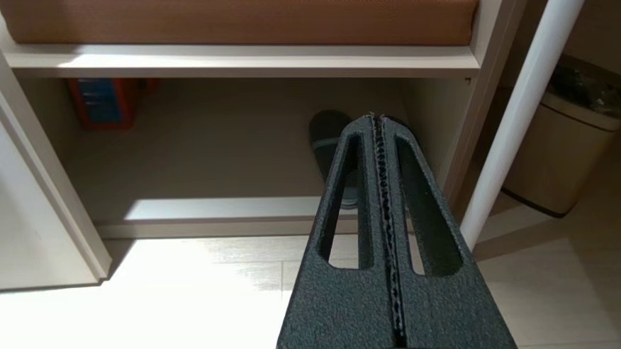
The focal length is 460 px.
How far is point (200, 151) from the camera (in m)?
1.022
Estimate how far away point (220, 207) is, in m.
0.927
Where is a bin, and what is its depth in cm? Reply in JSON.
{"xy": [588, 100], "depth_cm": 83.6}
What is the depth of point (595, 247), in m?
0.962
